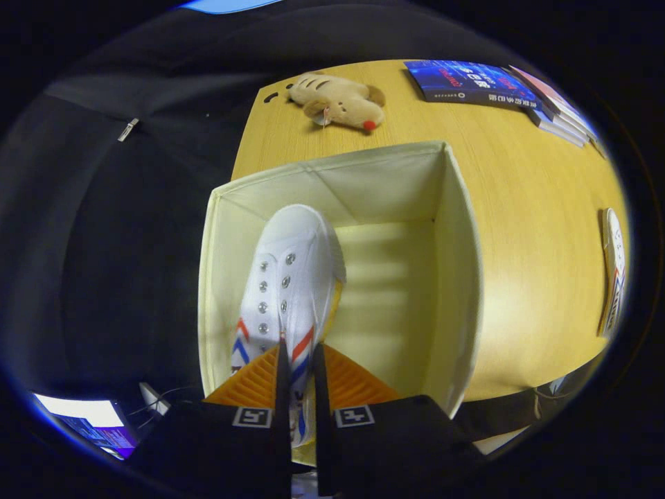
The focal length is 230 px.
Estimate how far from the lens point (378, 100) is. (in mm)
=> around 328 mm
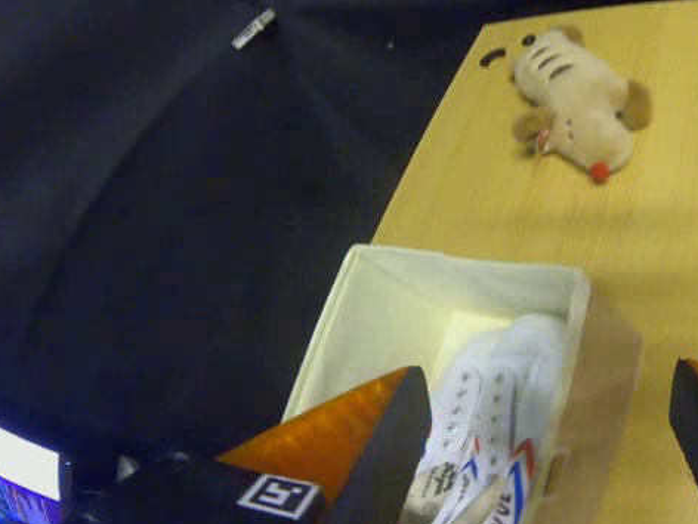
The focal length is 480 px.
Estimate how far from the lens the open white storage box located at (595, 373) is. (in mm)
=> around 260 mm
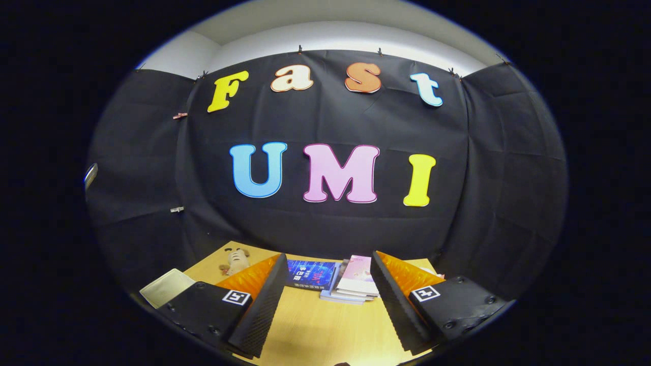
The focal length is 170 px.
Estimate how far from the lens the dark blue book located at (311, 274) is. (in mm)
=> around 560 mm
